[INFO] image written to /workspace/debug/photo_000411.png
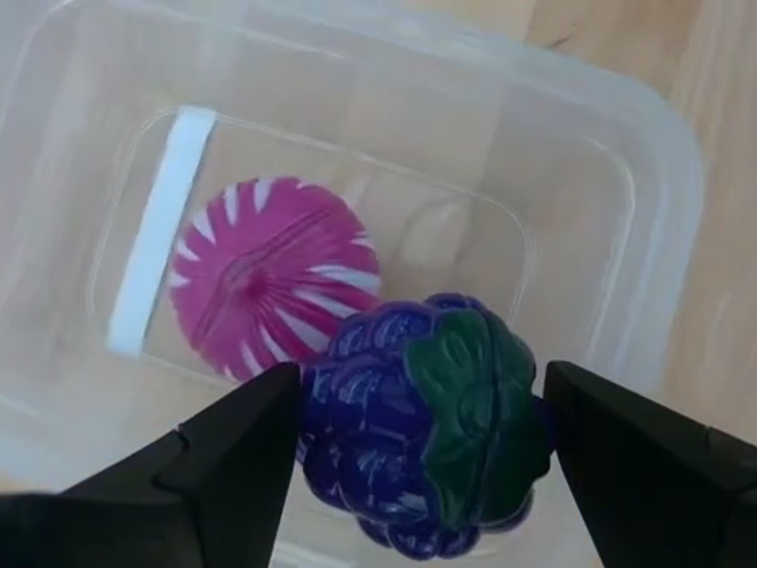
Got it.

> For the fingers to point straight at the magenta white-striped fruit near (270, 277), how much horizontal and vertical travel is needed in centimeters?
3.7 left, 1.6 up
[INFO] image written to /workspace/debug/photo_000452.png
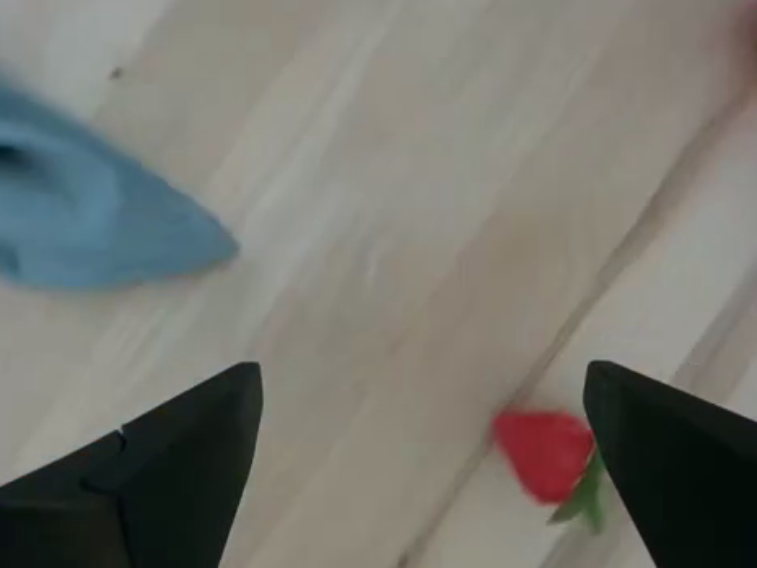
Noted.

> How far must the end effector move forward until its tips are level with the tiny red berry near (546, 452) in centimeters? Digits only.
5.3
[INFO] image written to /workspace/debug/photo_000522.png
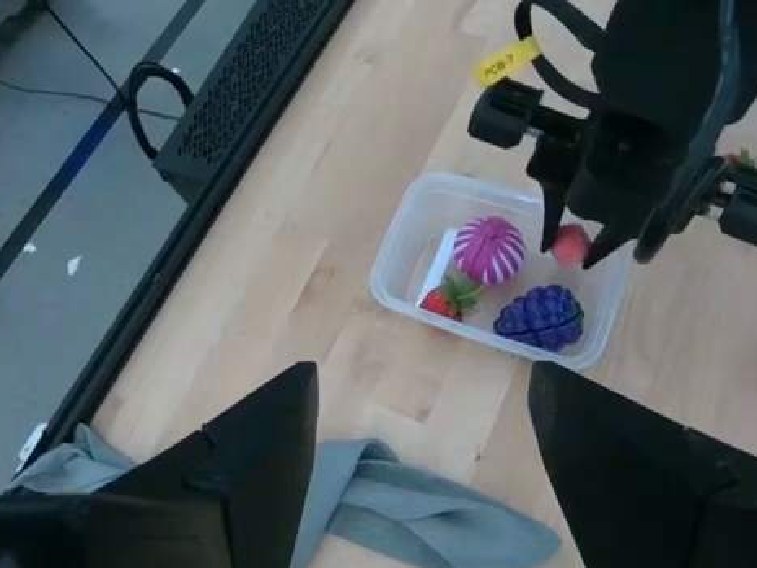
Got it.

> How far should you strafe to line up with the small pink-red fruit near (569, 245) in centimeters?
11.9 right
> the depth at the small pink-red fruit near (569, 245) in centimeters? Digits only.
36.4
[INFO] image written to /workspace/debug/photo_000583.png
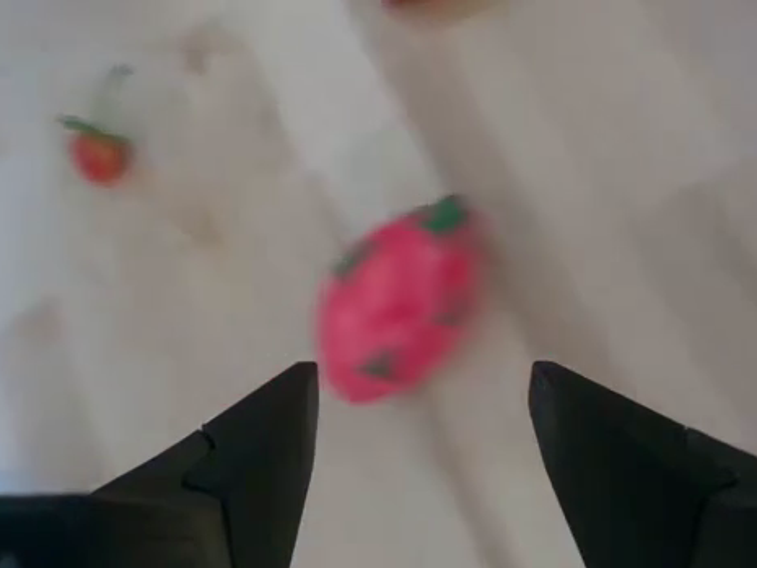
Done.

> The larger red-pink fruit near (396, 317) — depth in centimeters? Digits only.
15.5
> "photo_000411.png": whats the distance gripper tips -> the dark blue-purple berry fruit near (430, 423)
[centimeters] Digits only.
2.0
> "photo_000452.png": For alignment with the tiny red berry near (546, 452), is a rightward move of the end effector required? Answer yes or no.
Yes.
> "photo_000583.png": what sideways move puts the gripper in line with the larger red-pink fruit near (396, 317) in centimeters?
0.6 left
